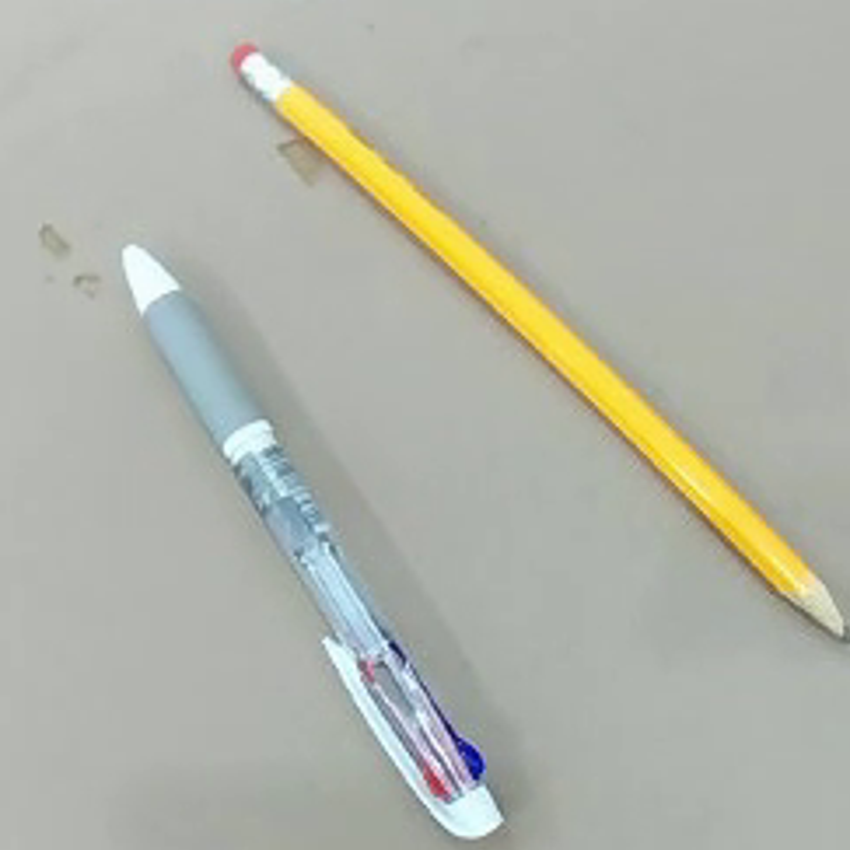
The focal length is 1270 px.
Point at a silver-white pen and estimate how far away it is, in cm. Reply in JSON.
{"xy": [299, 526], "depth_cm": 24.6}
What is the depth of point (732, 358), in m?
0.24
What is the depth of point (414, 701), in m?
0.24
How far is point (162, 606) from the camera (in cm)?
25.6
